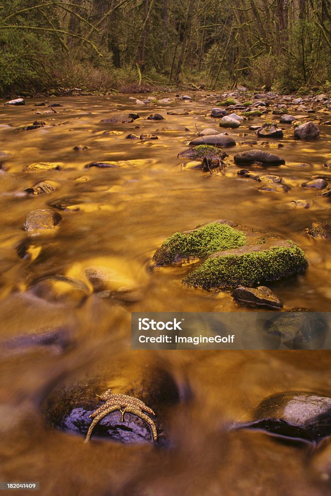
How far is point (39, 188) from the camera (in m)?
3.721
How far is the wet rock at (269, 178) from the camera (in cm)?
385.0
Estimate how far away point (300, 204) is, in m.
3.193
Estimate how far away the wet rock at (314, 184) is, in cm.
368.2
